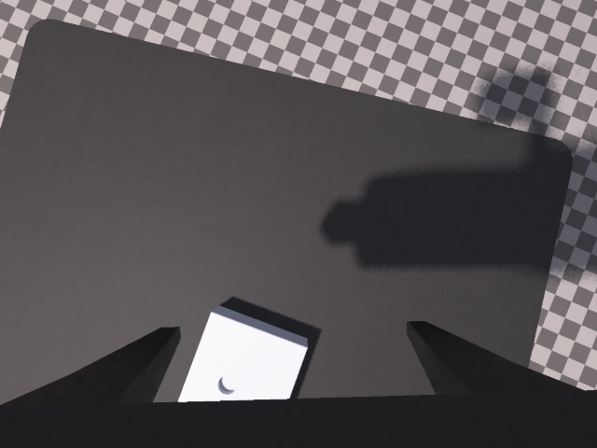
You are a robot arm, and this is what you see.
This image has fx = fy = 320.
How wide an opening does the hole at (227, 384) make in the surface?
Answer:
12 mm
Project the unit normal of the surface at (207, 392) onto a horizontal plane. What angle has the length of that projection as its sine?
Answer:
0°
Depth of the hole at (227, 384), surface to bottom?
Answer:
4 mm
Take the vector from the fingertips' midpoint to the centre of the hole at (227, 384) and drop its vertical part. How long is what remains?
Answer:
74 mm
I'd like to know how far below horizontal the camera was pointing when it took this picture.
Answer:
88°
